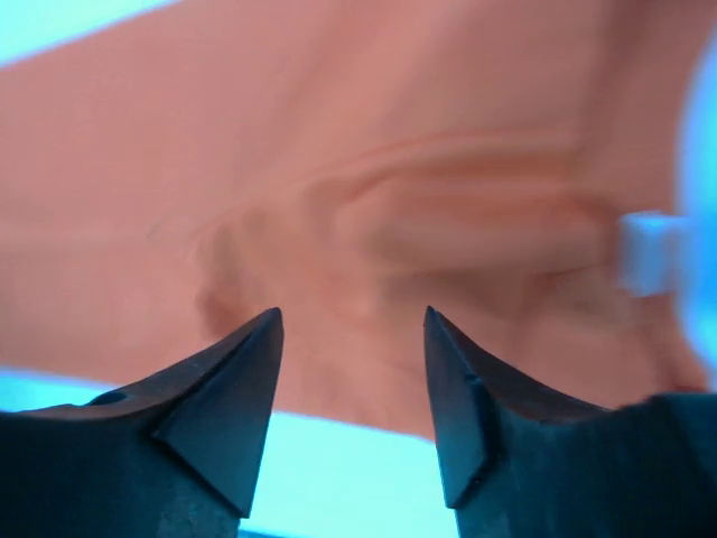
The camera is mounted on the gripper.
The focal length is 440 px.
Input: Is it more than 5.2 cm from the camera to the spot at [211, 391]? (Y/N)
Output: Y.
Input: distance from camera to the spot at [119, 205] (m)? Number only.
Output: 0.247
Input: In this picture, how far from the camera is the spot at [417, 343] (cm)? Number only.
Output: 20.2
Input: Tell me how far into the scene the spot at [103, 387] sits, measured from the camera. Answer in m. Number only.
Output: 0.314
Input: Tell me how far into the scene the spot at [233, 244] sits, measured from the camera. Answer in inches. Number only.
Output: 8.8
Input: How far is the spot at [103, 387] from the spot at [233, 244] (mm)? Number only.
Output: 180
